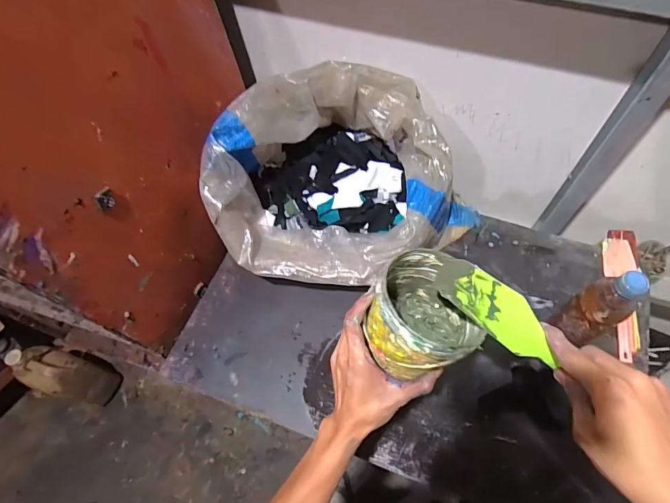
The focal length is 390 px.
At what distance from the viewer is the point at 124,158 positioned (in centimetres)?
57.4

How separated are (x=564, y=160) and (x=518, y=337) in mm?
548

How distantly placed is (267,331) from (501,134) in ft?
1.937

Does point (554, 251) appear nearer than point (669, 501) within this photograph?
No

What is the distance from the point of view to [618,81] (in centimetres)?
59.9

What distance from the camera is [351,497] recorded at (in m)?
1.265

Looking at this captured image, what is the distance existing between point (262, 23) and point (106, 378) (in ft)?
4.540

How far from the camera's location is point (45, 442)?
1.582 meters

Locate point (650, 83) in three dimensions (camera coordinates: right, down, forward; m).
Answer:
(0.435, -0.232, 0.509)

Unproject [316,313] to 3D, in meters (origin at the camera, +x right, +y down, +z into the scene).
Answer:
(-0.032, 0.115, 0.740)

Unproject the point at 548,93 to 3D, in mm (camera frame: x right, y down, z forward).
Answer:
(377, -278, 663)

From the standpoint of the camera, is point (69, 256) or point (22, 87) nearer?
point (22, 87)

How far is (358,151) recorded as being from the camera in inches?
32.80

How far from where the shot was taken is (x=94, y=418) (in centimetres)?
156.9

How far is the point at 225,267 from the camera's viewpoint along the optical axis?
2.663 feet

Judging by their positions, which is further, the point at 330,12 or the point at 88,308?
the point at 330,12

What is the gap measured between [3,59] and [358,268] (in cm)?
50.4

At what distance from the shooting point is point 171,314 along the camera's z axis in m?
0.788

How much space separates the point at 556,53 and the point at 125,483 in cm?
177.8

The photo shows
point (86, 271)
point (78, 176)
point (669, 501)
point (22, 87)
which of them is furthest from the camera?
point (86, 271)

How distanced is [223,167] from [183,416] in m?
1.189

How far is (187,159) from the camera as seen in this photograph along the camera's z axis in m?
0.703

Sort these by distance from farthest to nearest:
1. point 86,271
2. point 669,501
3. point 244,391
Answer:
1. point 244,391
2. point 86,271
3. point 669,501
